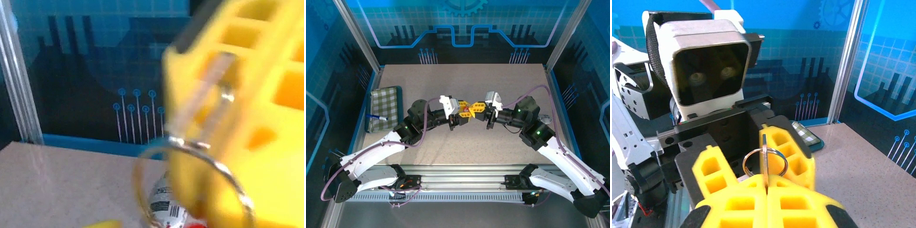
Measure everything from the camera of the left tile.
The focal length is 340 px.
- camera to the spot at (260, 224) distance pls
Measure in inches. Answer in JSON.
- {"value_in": 2.6}
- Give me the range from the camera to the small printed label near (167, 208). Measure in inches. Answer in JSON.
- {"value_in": 21.6}
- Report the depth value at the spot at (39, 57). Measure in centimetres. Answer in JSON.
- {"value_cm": 80.9}
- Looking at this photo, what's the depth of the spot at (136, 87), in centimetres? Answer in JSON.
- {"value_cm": 75.7}
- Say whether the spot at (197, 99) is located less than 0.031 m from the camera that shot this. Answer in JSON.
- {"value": false}
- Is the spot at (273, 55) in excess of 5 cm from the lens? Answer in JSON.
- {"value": true}
